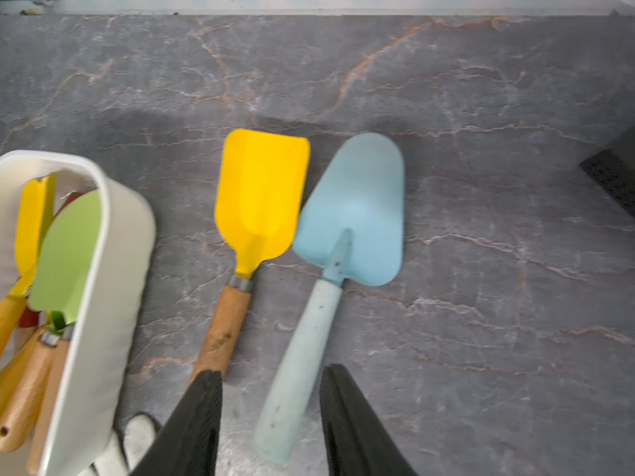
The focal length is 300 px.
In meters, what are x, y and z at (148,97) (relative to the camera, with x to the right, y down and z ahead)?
(-0.168, -0.131, 0.268)

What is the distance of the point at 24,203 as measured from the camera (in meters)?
0.236

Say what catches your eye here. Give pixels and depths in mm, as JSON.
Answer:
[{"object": "small yellow shovel", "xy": [261, 190], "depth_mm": 219}, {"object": "light blue shovel", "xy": [354, 213], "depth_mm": 209}]

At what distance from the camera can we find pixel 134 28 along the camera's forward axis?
0.928 feet

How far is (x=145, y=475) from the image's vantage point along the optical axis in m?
0.058

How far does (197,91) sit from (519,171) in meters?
0.256

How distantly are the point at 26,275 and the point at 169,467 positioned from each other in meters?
0.270

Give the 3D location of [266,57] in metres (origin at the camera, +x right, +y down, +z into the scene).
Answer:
(-0.044, -0.145, 0.247)

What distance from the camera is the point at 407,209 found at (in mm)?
213

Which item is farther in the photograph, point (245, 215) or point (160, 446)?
point (245, 215)

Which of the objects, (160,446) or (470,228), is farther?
(470,228)

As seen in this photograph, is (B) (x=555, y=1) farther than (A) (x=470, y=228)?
Yes

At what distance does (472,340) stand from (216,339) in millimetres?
162

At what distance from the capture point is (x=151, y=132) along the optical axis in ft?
0.863

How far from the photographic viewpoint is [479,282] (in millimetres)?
202

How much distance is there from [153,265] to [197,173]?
86 millimetres

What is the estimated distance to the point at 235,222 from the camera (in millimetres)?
227

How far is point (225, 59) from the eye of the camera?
25.6 centimetres
